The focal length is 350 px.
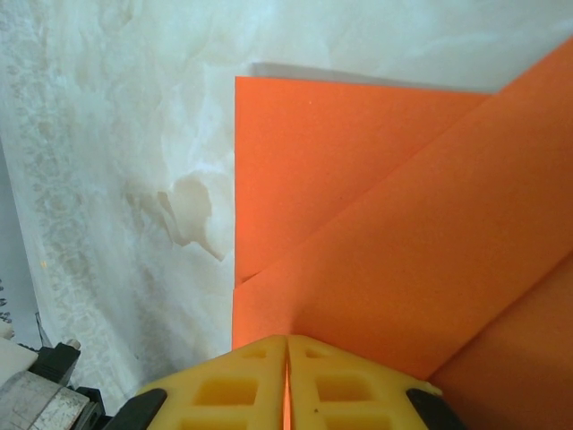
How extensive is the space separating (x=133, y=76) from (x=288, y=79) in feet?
0.282

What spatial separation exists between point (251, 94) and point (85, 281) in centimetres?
24.4

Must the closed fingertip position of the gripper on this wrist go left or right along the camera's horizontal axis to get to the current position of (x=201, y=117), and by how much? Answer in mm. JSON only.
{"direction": "left", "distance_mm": 26}

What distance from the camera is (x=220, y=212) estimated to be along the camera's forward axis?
0.110m

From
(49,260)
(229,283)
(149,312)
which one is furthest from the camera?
(49,260)

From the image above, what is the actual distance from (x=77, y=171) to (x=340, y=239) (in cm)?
20.8

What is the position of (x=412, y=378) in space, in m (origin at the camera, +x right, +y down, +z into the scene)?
(0.024, 0.031, 0.067)

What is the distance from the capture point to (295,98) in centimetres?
7.6

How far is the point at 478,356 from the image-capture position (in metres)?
0.061

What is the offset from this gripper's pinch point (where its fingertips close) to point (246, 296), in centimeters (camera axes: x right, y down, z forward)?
(-1.2, -1.3, 0.7)

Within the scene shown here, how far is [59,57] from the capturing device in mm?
201

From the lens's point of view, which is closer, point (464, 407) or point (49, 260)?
point (464, 407)

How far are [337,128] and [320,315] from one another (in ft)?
0.140

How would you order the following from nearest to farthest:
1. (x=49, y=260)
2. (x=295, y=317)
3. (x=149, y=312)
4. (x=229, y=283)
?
1. (x=295, y=317)
2. (x=229, y=283)
3. (x=149, y=312)
4. (x=49, y=260)

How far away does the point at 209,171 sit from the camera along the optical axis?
11.0cm

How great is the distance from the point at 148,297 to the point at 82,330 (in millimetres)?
190

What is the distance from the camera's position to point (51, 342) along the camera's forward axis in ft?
1.639

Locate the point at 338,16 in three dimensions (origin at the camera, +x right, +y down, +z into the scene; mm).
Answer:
(10, -39, 67)

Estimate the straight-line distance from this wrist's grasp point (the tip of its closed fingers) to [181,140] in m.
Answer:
0.076

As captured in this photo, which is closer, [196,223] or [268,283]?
[268,283]

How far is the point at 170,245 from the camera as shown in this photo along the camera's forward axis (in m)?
0.141

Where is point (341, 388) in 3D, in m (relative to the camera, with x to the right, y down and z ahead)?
(0.011, 0.034, 0.071)

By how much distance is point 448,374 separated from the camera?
6.5 centimetres

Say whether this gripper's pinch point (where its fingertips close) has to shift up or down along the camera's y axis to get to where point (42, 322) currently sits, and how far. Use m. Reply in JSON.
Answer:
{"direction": "down", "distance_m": 0.125}

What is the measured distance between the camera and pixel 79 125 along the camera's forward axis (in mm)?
199

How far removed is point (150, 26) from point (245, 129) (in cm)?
6.4

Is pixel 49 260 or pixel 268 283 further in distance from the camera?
pixel 49 260
